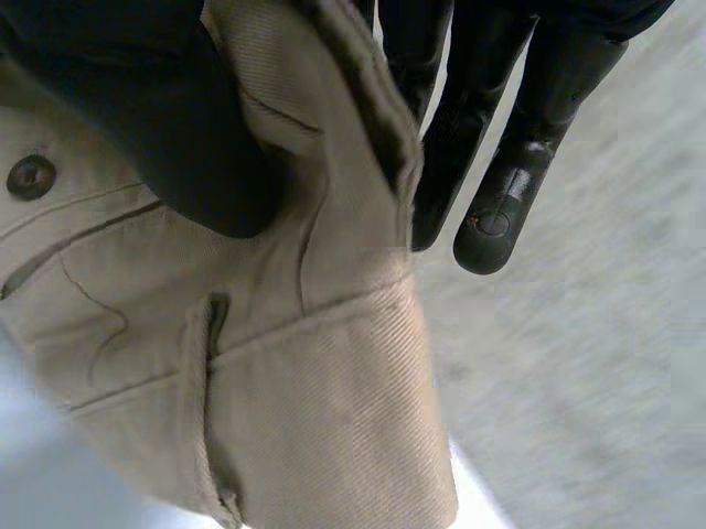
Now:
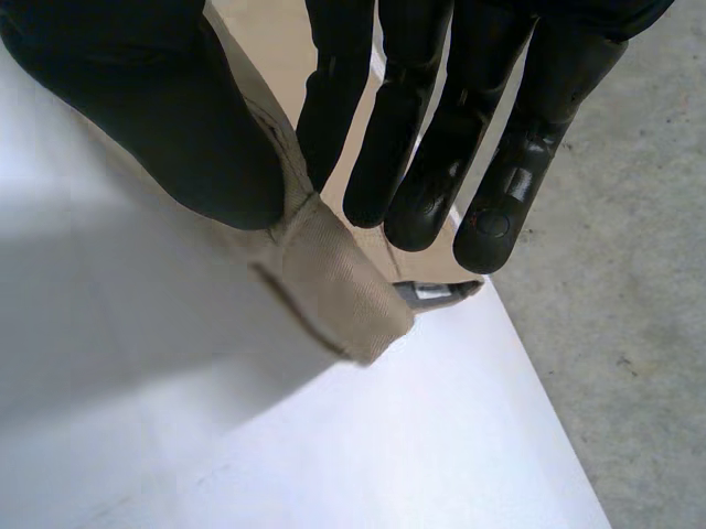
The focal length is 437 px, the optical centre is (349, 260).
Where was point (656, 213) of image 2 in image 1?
[541, 375]
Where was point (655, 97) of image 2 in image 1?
[527, 274]
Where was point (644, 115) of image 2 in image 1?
[520, 289]
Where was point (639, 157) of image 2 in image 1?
[521, 324]
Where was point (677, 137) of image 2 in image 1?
[549, 309]
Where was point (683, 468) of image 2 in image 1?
out of view
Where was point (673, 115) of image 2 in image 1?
[543, 290]
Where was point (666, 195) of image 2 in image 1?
[547, 360]
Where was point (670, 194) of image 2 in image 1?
[550, 359]
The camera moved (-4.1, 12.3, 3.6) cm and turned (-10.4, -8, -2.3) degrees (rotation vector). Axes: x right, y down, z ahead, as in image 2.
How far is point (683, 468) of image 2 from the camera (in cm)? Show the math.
Same point in image 1: out of view, so can't triangulate
Depth ≈ 55.4 cm
